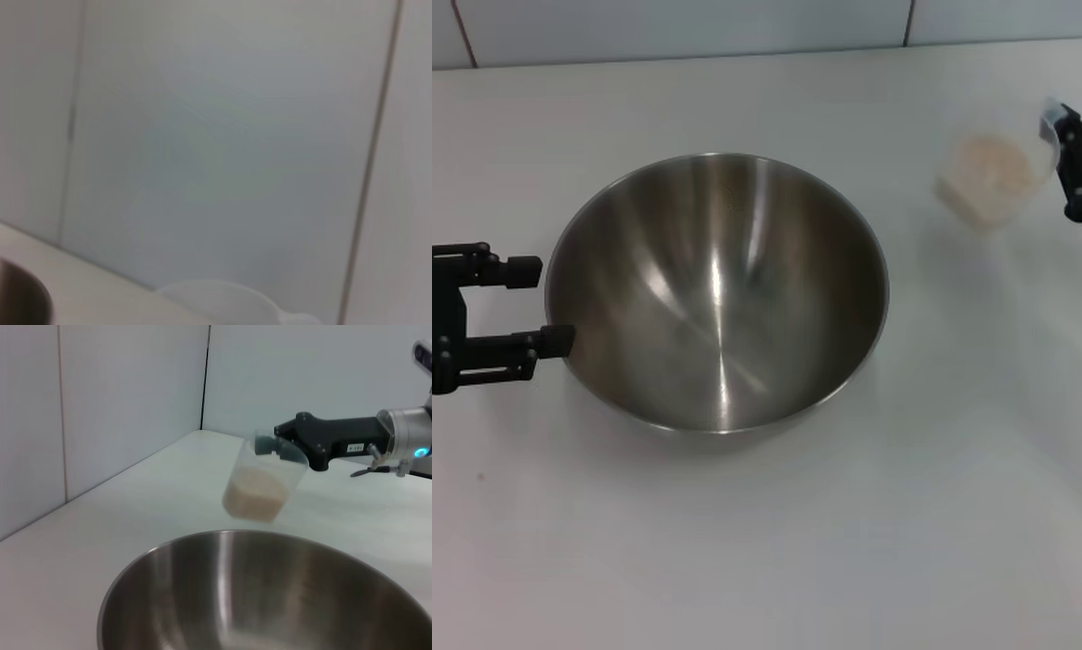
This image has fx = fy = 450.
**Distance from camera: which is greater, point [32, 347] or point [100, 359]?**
point [100, 359]

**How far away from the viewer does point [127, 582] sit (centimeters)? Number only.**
31.5

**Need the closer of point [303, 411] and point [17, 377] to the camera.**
point [17, 377]

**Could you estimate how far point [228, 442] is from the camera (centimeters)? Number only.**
87.3

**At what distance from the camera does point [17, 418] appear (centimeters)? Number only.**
48.0

